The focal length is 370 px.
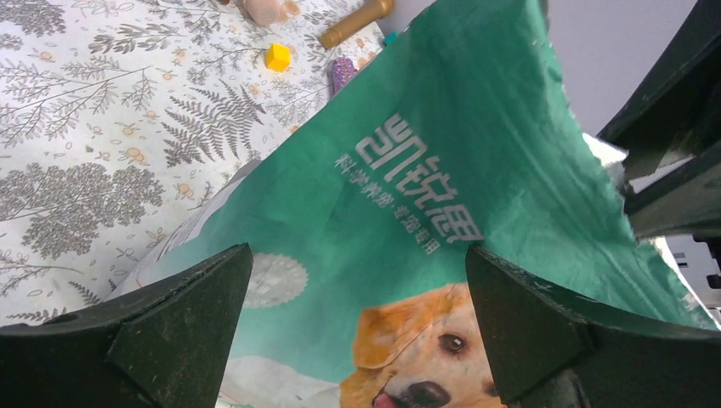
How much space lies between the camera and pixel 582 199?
4.80 inches

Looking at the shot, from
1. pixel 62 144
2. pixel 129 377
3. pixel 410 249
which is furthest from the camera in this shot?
pixel 62 144

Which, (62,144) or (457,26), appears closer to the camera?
(457,26)

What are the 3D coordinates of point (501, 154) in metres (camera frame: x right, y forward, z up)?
(0.044, 0.116, 0.017)

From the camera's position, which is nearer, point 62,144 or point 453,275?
point 453,275

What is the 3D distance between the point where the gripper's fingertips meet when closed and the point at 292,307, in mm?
45

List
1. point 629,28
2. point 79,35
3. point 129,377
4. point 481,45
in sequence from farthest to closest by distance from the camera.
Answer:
point 629,28, point 79,35, point 481,45, point 129,377

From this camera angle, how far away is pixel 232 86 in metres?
0.48

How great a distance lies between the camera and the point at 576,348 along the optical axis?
0.07 m

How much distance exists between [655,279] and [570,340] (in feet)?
0.33

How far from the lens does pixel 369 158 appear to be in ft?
0.41

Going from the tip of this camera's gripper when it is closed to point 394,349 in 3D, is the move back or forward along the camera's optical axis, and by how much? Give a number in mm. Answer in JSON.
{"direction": "forward", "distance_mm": 25}

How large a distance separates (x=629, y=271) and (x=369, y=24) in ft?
2.32

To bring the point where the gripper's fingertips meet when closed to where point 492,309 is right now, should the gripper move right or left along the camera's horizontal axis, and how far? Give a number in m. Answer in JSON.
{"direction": "right", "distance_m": 0.045}

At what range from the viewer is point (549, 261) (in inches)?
5.54

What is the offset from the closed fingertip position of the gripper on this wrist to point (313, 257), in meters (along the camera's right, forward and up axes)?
(-0.018, 0.002, -0.002)

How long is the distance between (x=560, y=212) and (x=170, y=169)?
1.278 ft

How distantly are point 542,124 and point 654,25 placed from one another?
62.8 cm

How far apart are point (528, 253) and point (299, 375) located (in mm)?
126

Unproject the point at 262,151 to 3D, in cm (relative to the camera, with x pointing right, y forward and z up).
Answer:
(-13.1, 47.7, 7.3)

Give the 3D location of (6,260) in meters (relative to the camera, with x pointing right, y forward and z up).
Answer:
(-0.287, 0.292, -0.042)

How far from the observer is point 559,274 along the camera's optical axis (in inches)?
5.64

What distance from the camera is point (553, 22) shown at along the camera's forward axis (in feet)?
1.98

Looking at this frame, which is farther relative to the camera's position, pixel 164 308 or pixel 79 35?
pixel 79 35

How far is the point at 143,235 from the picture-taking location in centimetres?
35.9

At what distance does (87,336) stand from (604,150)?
6.56 inches

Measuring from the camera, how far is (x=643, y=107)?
0.14m
